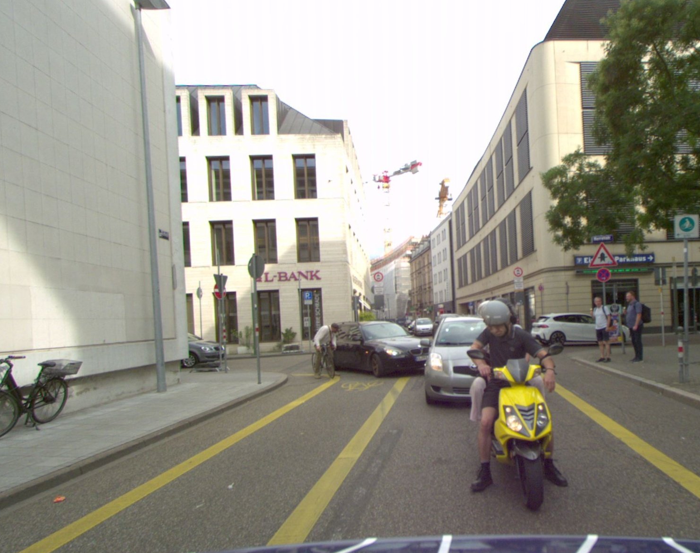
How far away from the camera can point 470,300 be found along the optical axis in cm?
5276

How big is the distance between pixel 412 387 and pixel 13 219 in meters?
7.34

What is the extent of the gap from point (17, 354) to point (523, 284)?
23.4m

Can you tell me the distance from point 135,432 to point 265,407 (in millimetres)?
2337

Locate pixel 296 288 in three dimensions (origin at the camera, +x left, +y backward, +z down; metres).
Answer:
(2.66, -26.07, 0.72)

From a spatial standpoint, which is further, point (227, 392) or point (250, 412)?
point (227, 392)

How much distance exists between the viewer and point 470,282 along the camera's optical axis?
5319cm

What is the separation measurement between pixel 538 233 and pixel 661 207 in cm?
1273

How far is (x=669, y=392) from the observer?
21.5 feet

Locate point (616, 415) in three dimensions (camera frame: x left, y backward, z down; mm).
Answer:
(-4222, -5883, 2180)

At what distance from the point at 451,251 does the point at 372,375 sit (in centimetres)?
5612

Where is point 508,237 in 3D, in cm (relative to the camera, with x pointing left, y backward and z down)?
(-1350, -3445, -334)

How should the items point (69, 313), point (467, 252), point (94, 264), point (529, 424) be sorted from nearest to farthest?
point (529, 424) → point (69, 313) → point (94, 264) → point (467, 252)

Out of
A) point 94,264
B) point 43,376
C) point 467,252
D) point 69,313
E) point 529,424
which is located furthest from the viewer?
point 467,252

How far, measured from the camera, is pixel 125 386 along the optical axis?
1001cm

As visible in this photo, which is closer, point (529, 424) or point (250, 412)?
point (529, 424)

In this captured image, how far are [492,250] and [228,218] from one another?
24.8m

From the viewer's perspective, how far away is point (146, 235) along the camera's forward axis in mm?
10735

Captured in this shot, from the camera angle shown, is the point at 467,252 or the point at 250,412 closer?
the point at 250,412

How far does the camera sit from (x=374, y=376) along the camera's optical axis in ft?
36.7

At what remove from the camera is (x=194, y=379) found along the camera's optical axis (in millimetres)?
14448

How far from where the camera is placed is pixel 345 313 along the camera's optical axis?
25.5m

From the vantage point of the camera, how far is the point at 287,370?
1591 cm
